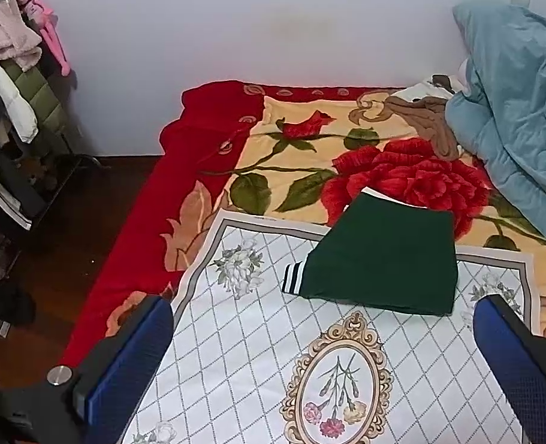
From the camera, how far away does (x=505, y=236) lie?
2.555ft

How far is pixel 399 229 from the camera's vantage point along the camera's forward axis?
81.9 centimetres

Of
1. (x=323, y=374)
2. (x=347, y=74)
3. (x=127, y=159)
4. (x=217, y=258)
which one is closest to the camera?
(x=323, y=374)

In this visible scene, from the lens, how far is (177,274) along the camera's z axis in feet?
2.900

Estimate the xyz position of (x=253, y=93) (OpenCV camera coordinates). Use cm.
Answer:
(-8.2, -49.4, 136.8)

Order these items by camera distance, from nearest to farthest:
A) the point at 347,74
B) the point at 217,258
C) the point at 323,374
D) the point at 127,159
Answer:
the point at 323,374 → the point at 217,258 → the point at 347,74 → the point at 127,159

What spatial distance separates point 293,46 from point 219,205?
684 mm

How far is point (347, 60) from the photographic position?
124.6cm

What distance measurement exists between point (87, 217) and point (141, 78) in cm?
79.0

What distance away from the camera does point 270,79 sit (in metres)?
1.387

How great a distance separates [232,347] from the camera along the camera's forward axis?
0.738 metres

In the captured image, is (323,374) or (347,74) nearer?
(323,374)

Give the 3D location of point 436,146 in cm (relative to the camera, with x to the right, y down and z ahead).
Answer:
(48.8, -22.5, 101.7)

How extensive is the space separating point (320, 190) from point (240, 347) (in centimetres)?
47.6

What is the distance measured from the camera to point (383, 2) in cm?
104.4

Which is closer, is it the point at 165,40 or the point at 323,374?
the point at 323,374

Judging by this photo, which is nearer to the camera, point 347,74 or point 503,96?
point 503,96

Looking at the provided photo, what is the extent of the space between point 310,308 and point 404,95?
33.42 inches

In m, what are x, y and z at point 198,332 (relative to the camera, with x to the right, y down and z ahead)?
(-0.168, 0.243, 0.777)

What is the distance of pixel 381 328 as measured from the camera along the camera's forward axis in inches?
27.67

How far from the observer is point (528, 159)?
2.525 ft

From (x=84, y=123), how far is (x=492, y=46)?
77.60 inches

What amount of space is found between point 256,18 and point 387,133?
2.106ft
